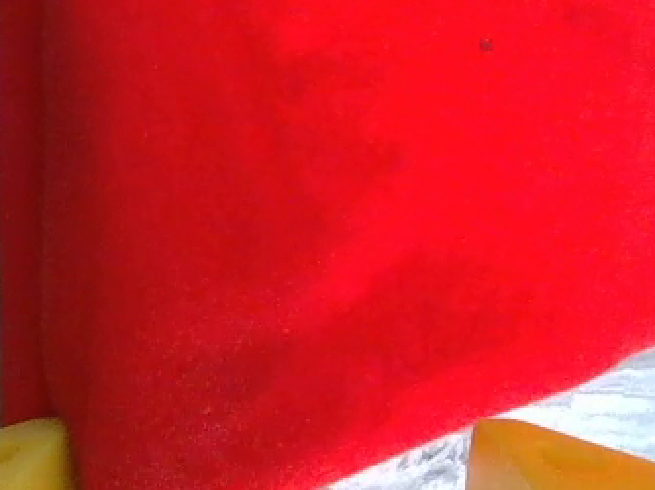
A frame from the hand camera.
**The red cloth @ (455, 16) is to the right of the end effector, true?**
Yes

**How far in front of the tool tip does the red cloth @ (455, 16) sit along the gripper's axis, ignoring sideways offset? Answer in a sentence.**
In the gripper's forward direction, the gap from the tips to the red cloth @ (455, 16) measures 0.054 metres.

